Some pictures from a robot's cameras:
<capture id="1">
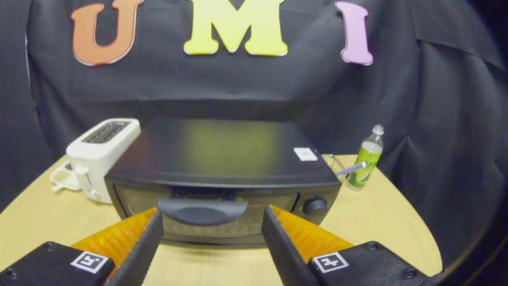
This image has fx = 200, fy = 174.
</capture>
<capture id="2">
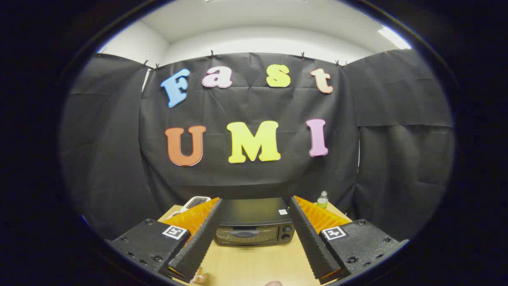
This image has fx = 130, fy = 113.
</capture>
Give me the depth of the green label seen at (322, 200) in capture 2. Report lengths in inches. roughly 22.0 inches
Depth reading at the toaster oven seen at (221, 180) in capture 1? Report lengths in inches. roughly 9.3 inches
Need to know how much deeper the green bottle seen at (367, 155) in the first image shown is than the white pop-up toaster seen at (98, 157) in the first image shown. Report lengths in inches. roughly 7.0 inches
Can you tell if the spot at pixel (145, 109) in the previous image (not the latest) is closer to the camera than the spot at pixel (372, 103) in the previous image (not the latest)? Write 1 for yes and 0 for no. 1
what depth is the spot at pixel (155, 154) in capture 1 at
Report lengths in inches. roughly 10.5 inches
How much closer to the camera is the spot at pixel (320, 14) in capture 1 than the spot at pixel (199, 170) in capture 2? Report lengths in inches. 8.3 inches
